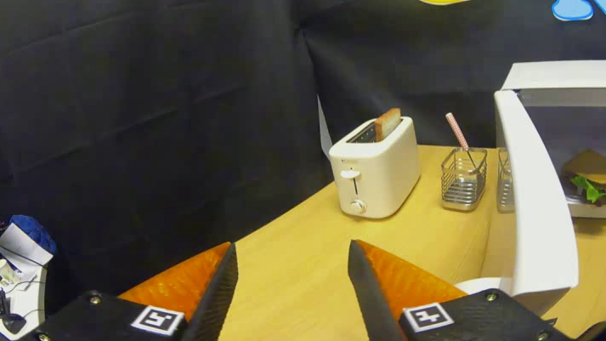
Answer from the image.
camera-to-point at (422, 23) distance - 60.4 cm
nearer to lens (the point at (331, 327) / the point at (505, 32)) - the point at (331, 327)
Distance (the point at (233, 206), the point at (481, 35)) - 92.5 cm
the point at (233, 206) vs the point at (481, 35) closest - the point at (481, 35)
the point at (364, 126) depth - 60.3 cm
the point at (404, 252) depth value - 42.8 cm
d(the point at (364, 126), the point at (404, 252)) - 32.4 cm
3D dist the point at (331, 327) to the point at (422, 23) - 80.5 cm
